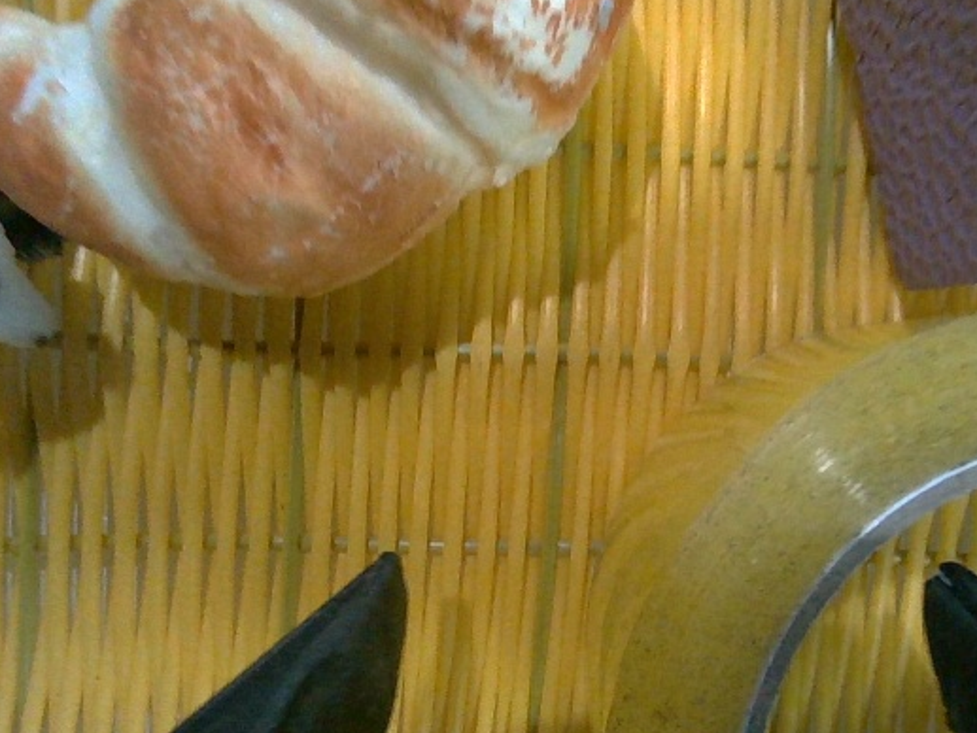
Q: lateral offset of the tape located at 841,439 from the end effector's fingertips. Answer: 1.8 cm right.
